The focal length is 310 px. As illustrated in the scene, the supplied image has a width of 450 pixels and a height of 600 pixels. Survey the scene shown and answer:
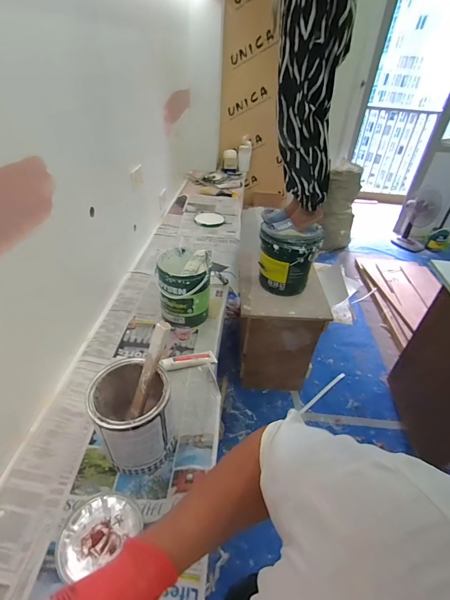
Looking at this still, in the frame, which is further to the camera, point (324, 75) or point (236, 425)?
point (236, 425)

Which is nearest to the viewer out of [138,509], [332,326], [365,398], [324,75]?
[138,509]

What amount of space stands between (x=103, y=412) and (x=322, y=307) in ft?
4.068

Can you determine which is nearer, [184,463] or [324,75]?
[184,463]

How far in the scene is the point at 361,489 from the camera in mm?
217

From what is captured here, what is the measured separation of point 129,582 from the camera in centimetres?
28.4

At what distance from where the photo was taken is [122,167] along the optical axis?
49.44 inches

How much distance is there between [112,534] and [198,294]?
635mm

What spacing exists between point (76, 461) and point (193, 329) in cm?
50.2

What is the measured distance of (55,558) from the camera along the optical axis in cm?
57.6

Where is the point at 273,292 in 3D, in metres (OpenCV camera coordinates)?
(0.270, -0.043, 1.757)

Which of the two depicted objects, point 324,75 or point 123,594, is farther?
point 324,75

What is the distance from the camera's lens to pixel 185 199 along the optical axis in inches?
81.51

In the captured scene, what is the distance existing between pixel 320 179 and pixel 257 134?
4.756 ft

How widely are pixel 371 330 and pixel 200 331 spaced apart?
81.57 inches

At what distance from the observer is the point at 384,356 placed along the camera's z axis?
2.417m

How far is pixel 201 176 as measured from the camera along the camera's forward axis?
2425 mm

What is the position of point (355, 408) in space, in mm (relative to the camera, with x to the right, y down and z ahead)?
(808, 676, 1943)

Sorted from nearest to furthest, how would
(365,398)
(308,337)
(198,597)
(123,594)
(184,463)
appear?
(123,594)
(198,597)
(184,463)
(308,337)
(365,398)

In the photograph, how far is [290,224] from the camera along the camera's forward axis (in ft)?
4.909

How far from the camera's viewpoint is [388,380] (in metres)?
2.160

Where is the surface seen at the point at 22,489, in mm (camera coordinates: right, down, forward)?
(-427, 399, 659)

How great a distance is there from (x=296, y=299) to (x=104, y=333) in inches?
41.02
